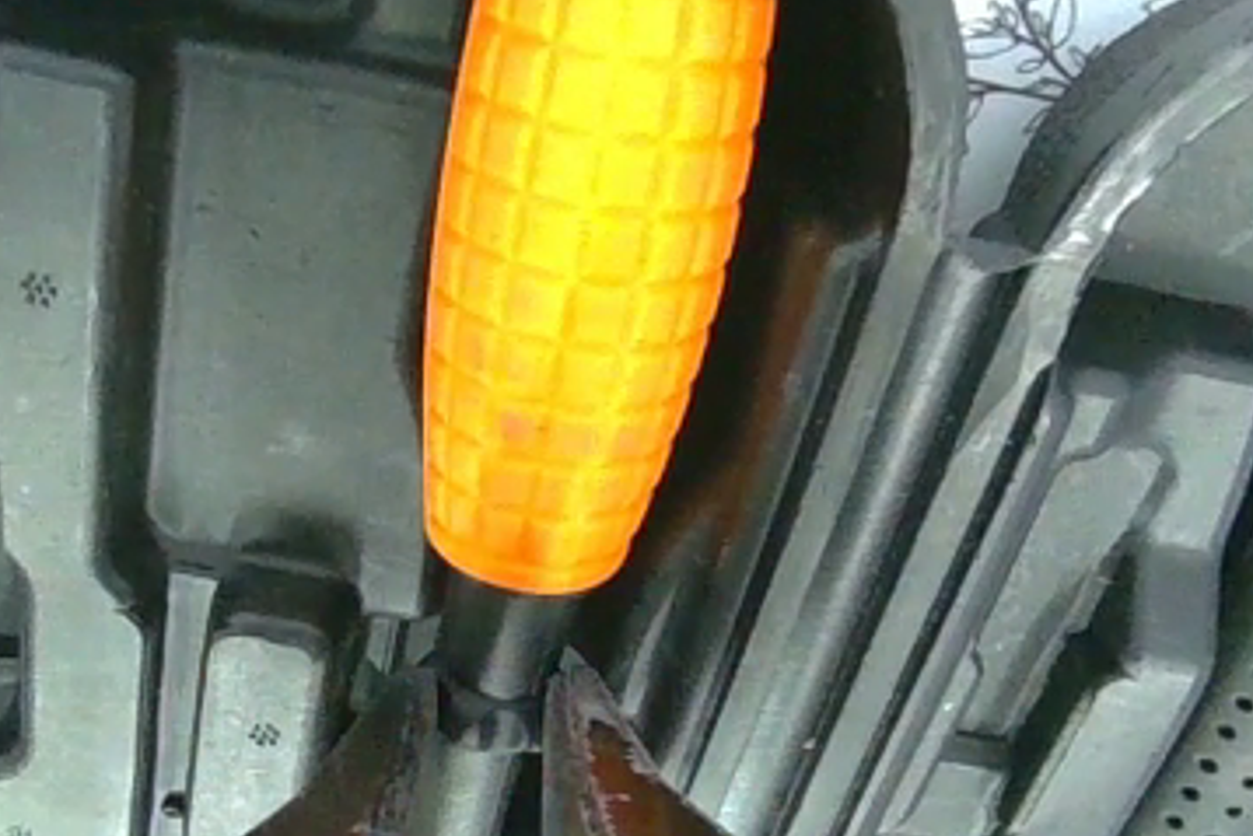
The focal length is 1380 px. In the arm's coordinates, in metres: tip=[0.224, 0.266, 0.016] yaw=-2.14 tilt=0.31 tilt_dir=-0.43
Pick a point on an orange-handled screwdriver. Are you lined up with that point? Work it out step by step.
Orange-handled screwdriver: pixel (624, 5)
Going straight down, the gripper lands at: (485, 697)
Gap right in the image ≈ 0.011 m
Gap up in the image ≈ 0.074 m
Image right, in the arm's axes = (cos(yaw), sin(yaw)) = (cos(-2.14), sin(-2.14)) = (-0.539, -0.842)
Image up, in the arm's axes = (-sin(yaw), cos(yaw)) = (0.842, -0.539)
Move = gap right × image right + gap up × image up = 0.011 × (-0.539, -0.842) + 0.074 × (0.842, -0.539) = (0.056, -0.049) m
Goal = tip + move = (0.224, 0.266) + (0.056, -0.049) = (0.280, 0.217) m
Length of the move = √(0.056² + (-0.049)²) = 0.074 m
Lined up (within 0.02 m)? 0.074 ≥ 0.02, so no
